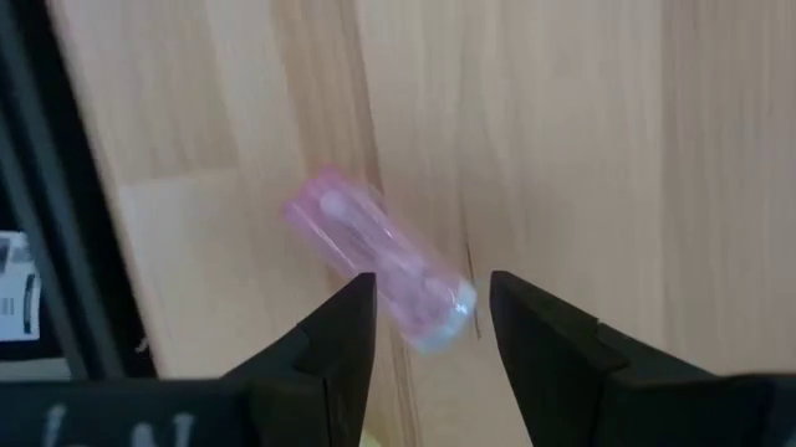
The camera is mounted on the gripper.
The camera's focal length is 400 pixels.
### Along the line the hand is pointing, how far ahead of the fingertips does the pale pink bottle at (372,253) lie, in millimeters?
I'd say 23 millimeters.

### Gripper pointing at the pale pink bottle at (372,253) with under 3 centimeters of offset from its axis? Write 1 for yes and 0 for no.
1

